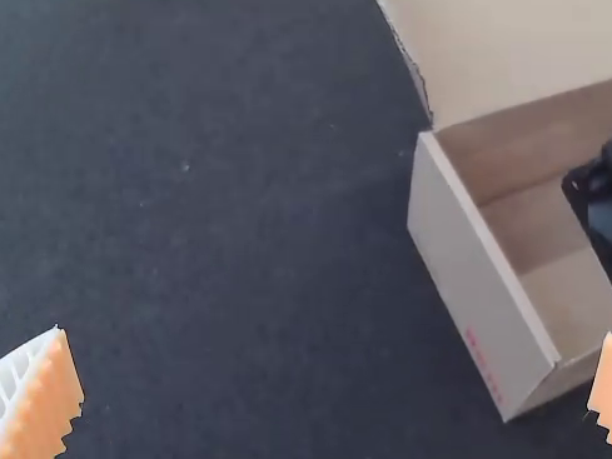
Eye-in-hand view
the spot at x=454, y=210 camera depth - 0.30 m
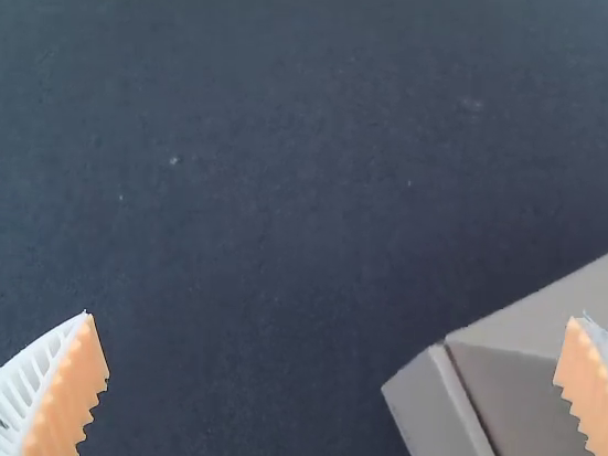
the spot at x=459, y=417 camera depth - 0.20 m
